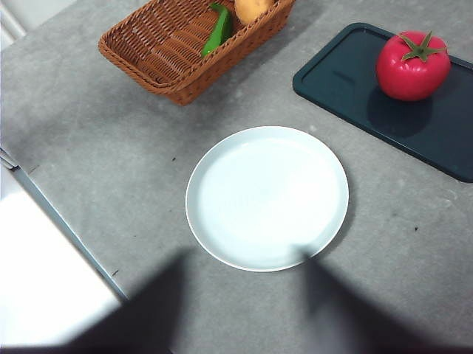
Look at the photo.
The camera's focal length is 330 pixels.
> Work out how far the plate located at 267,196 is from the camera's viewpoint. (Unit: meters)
0.392
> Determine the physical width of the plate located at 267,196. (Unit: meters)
0.185
